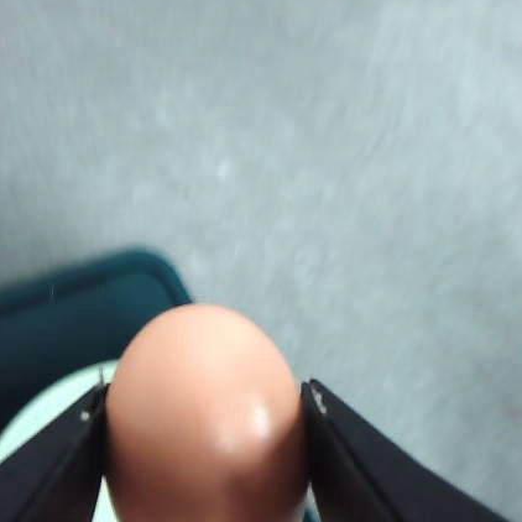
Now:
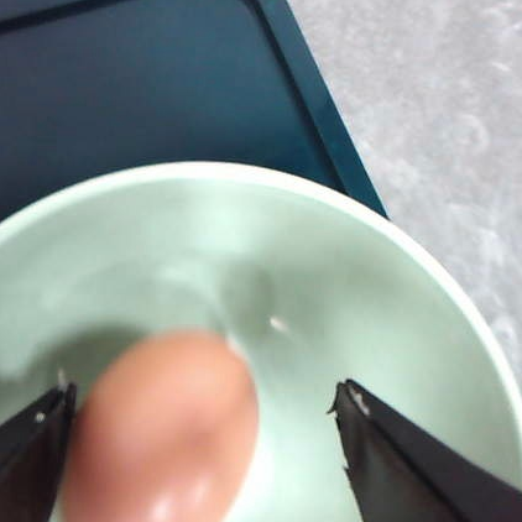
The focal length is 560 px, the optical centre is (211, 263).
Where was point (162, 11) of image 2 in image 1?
[115, 289]
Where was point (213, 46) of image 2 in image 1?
[142, 304]
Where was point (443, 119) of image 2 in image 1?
[269, 334]
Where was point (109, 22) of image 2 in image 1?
[87, 296]
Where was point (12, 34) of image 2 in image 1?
[37, 306]
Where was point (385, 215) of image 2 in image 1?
hidden
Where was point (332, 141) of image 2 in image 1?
hidden
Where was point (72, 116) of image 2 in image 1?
[67, 346]
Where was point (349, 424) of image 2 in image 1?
on the gripper
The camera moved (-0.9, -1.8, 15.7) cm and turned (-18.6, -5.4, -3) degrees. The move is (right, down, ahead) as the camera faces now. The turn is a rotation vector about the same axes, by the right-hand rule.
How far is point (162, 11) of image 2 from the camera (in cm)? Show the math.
Same point in image 1: (115, 289)
Lens distortion: small
Without the rotation = (115, 289) rotated by (18.6, 5.4, 3) degrees = (170, 100)
Disparity in y = 100 - 11 = 89 px
Pixels from centre = 100 - 263 = -163 px
Depth = (focal length · move down - pixels from centre · move ahead) / disparity = (560 · (-1.8) - (-163) · 15.7) / 89 = (-1008 - (-2559.1)) / 89 = 1551.1 / 89 = 17.4 cm
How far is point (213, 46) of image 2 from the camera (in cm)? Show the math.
Same point in image 1: (142, 304)
Lens distortion: small
Without the rotation = (142, 304) rotated by (18.6, 5.4, 3) degrees = (197, 117)
Disparity in y = 117 - 46 = 71 px
Pixels from centre = 117 - 263 = -146 px
Depth = (focal length · move down - pixels from centre · move ahead) / disparity = (560 · (-1.8) - (-146) · 15.7) / 71 = (-1008 - (-2292.2)) / 71 = 1284.2 / 71 = 18.1 cm
